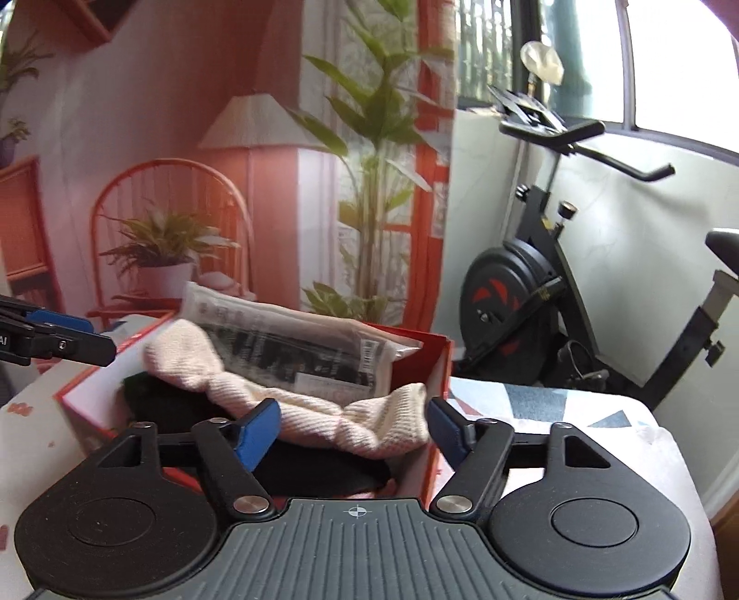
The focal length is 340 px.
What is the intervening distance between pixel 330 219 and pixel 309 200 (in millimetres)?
70

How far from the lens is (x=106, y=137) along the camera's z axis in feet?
1.80

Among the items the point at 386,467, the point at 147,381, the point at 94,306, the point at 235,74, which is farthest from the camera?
the point at 94,306

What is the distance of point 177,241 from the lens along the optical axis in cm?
71.9

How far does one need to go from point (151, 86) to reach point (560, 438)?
0.87 metres

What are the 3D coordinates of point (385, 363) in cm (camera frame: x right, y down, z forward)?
(3.1, 3.7, 31.3)

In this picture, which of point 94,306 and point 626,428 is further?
point 94,306

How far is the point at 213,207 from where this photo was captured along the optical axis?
0.71m

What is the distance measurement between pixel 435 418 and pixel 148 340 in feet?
1.07

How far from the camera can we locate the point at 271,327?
34.5cm

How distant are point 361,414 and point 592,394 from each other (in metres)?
0.41

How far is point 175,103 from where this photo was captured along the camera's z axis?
0.57 meters

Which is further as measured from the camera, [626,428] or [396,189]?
[396,189]

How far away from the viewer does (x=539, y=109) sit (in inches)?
31.24

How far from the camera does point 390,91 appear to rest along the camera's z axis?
675 mm

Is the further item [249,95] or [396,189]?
[396,189]

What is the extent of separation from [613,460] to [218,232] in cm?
81.3

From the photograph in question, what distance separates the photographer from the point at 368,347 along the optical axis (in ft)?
1.07

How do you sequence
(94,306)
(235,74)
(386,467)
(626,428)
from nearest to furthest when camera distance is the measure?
(386,467)
(626,428)
(235,74)
(94,306)

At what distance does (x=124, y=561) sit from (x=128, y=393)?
30.0cm

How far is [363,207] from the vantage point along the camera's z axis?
797mm

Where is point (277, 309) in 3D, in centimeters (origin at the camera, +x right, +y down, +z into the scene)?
(-7.7, -1.5, 35.1)

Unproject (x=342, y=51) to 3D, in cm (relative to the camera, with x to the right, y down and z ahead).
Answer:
(-2.2, -61.7, 60.4)
